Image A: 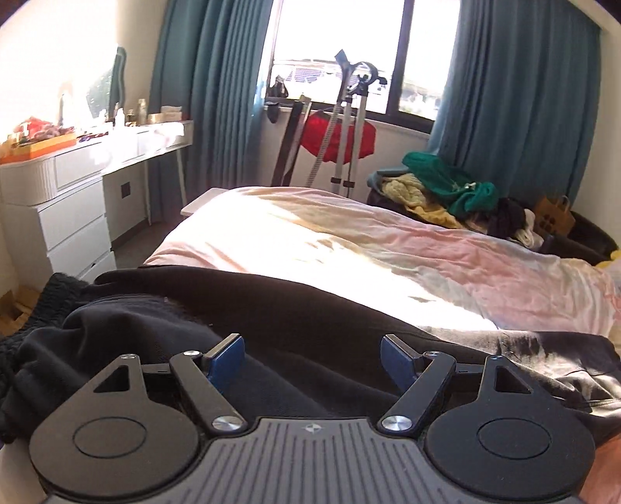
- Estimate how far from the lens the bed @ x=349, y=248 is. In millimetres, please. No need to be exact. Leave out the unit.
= 550
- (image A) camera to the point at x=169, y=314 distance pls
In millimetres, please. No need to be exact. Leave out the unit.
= 262
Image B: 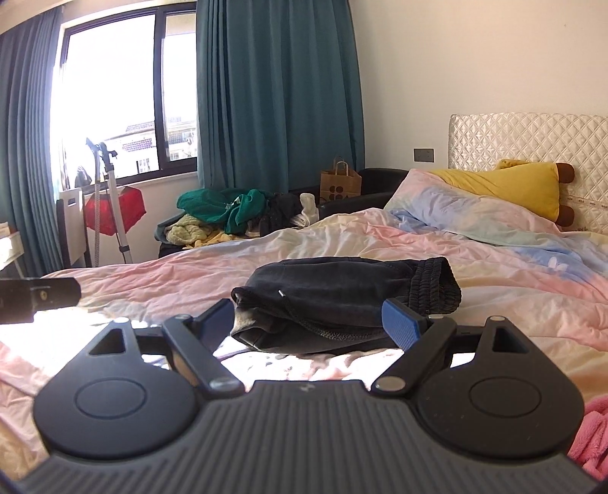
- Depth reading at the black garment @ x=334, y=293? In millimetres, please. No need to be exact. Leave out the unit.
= 458
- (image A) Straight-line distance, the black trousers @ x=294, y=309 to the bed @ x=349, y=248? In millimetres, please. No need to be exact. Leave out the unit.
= 277
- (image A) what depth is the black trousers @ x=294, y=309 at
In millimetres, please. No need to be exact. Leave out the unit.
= 301
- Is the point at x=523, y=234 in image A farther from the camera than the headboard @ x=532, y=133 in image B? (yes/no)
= yes
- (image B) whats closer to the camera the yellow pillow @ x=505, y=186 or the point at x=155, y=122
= yellow pillow @ x=505, y=186
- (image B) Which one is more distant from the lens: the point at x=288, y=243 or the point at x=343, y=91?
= point at x=343, y=91
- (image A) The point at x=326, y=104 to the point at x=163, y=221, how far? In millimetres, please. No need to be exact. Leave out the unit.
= 1424
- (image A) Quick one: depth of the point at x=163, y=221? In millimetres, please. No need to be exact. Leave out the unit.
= 1935
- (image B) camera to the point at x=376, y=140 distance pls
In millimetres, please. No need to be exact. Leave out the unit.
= 2051
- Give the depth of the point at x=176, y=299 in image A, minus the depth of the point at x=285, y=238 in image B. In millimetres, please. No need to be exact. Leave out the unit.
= -574
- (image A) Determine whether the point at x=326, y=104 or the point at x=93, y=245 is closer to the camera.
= point at x=93, y=245
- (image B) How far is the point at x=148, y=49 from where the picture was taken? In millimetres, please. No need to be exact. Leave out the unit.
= 1546
